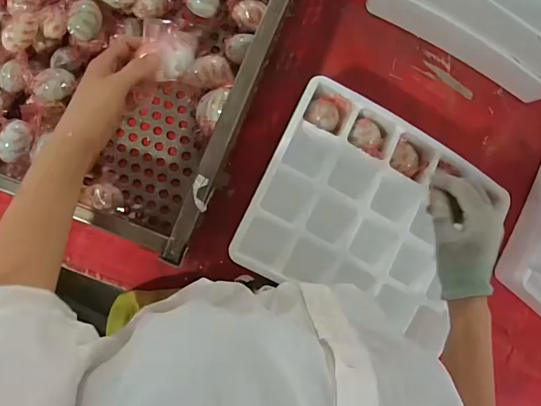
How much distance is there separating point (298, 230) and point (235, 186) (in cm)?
12.1

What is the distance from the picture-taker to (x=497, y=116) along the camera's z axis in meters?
0.632

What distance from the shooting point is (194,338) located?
236mm

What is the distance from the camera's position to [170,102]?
0.590 metres

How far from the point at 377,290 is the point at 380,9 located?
404 mm

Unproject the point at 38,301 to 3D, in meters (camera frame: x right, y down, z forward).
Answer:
(-0.174, 0.069, 0.286)

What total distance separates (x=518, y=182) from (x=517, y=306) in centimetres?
20.3

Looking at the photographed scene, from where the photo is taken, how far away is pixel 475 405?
1.209ft

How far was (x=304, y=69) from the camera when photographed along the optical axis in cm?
60.1

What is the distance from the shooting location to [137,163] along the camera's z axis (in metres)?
0.582

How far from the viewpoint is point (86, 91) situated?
373 mm

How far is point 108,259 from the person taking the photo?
59.3 centimetres

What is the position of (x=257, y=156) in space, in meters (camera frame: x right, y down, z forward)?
(-0.017, -0.064, 0.597)

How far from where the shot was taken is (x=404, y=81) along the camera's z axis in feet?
2.025

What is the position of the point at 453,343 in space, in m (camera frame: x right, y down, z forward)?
(0.189, 0.131, 0.394)
